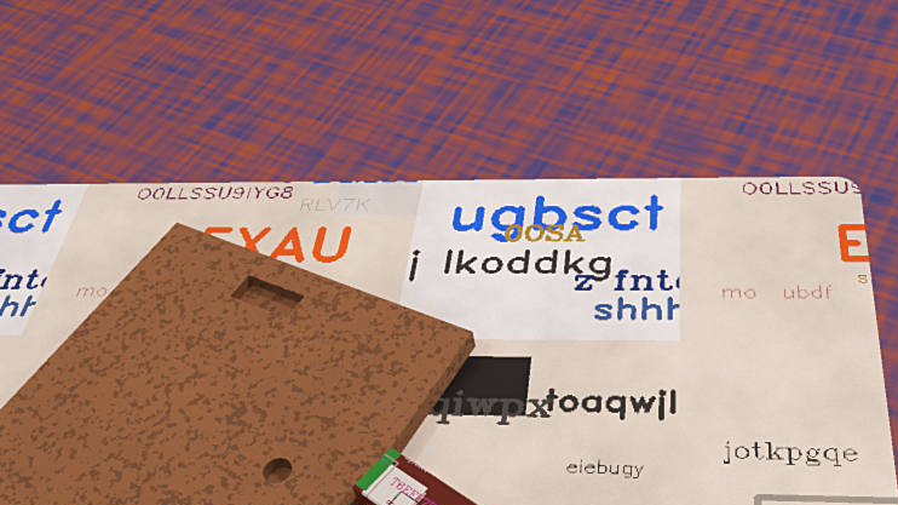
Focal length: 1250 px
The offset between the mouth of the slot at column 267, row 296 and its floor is 0.7 centimeters.
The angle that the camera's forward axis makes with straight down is 44 deg.
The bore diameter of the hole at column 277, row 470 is 1.3 centimeters.
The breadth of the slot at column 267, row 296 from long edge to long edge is 1.5 centimeters.
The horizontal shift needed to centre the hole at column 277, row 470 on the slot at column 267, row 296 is 10.2 centimeters.
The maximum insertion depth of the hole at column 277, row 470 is 0.8 centimeters.
